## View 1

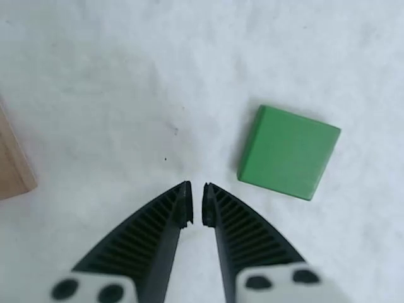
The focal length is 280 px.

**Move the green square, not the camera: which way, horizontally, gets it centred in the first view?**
Left

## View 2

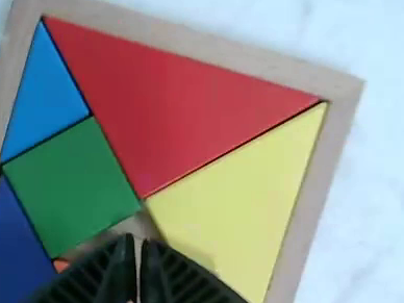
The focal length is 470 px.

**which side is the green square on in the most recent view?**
Left

